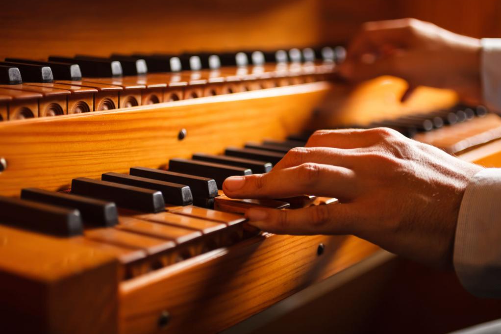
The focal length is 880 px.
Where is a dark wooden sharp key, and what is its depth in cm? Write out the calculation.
Pixel: (77, 202)
Endpoints: (20, 190), (117, 216)
Apparent size = sqrt((117 - 20)**2 + (216 - 190)**2) = 100 px
Real size ~ 6.2 cm
Depth = focal length * real size / apparent size = 880 * 6.2 / 100 = 54.6 cm
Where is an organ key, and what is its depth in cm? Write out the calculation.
Pixel: (120, 194)
Endpoints: (71, 183), (163, 203)
Apparent size = sqrt((163 - 71)**2 + (203 - 183)**2) = 94 px
Real size ~ 6.3 cm
Depth = focal length * real size / apparent size = 880 * 6.3 / 94 = 59.0 cm
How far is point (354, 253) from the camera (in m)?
0.697
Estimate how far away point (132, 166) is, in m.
0.674
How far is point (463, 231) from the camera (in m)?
0.620
